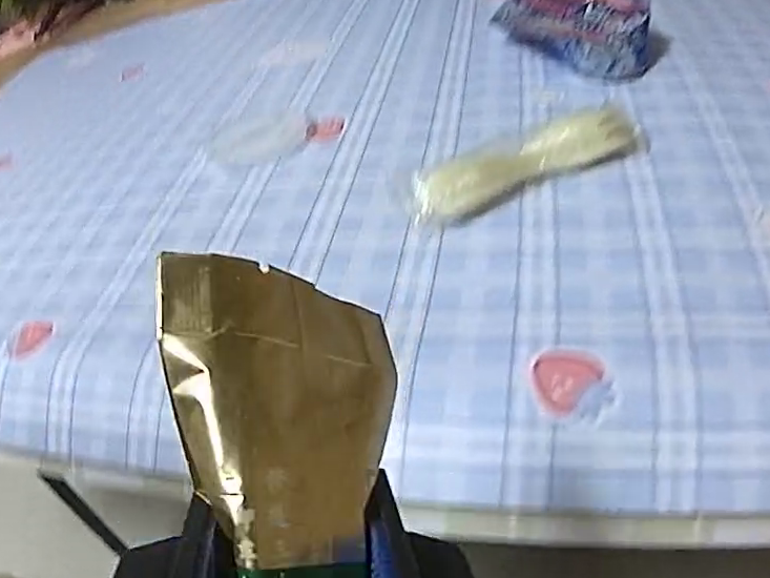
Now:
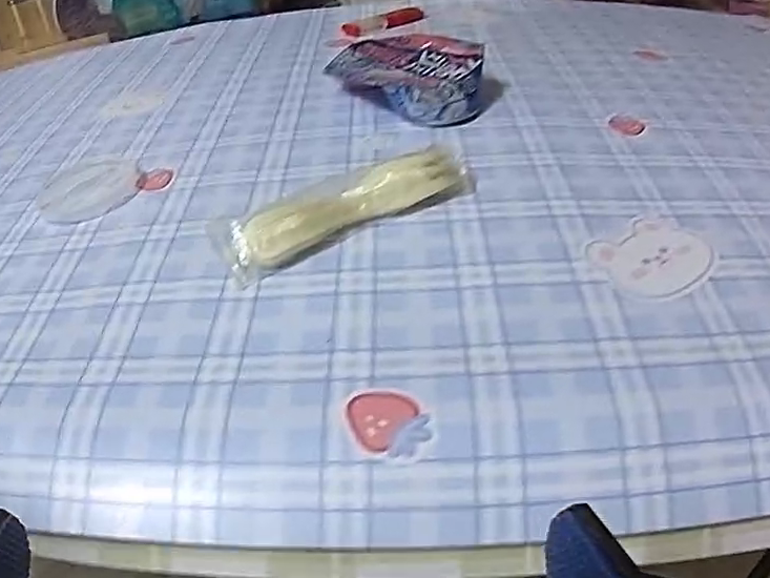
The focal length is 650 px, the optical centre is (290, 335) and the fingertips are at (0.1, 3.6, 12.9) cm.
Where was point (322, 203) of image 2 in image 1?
[502, 157]
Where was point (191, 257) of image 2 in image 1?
[370, 209]
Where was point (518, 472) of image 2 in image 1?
[694, 443]
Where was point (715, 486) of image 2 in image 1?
out of view
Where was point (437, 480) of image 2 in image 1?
[618, 446]
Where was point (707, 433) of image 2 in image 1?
out of view
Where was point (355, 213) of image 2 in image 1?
[534, 169]
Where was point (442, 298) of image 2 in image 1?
[622, 261]
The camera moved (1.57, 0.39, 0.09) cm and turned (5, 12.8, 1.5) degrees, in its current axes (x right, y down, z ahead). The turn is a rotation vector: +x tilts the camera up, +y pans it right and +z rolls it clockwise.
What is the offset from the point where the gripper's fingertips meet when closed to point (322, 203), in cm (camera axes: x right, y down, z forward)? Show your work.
In image 1: (502, 157)
Lens distortion: too large to triangulate
Depth ≈ 30.2 cm
Right of the camera = (x − centre x) × depth ÷ focal length = (322 − 290) × 30.2 ÷ 650 = 1.5 cm
Down from the camera = (y − centre y) × depth ÷ focal length = (203 − 335) × 30.2 ÷ 650 = -6.1 cm
Offset = (right, down, depth) − fingertips = (1.5, -6.1, 30.2) − (0.1, 3.6, 12.9) = (1.4, -9.7, 17.3) cm
Would closing now pinch that exact spot? no
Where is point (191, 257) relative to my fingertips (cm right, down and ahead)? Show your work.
In image 1: (370, 209)
Lens distortion: too large to triangulate
Depth ≈ 31.5 cm
Right of the camera = (x − centre x) × depth ÷ focal length = (191 − 290) × 31.5 ÷ 650 = -4.8 cm
Down from the camera = (y − centre y) × depth ÷ focal length = (257 − 335) × 31.5 ÷ 650 = -3.8 cm
Offset = (right, down, depth) − fingertips = (-4.8, -3.8, 31.5) − (0.1, 3.6, 12.9) = (-4.9, -7.4, 18.6) cm
Would closing now pinch that exact spot? no
